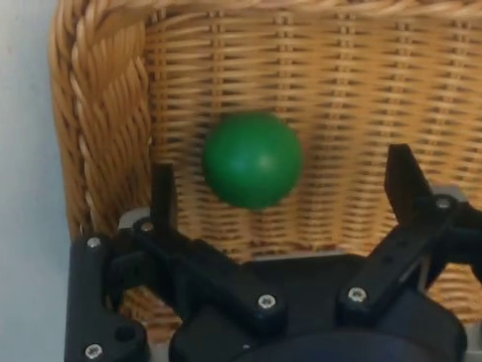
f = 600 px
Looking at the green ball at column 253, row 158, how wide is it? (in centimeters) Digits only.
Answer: 4.5
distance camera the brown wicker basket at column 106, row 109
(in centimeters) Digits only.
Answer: 24.1
